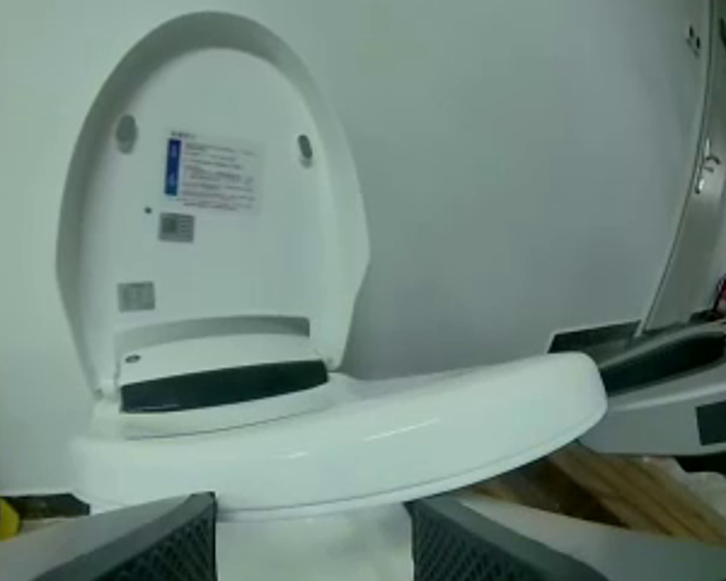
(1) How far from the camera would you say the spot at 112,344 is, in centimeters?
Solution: 42.3cm
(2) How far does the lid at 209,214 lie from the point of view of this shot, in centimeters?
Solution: 48.8cm
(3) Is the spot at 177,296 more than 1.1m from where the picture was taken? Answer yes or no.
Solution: No
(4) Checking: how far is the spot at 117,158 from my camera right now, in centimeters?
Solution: 40.2cm
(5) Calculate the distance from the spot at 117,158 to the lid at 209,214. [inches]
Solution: 5.8in
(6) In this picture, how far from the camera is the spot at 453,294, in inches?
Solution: 36.8in
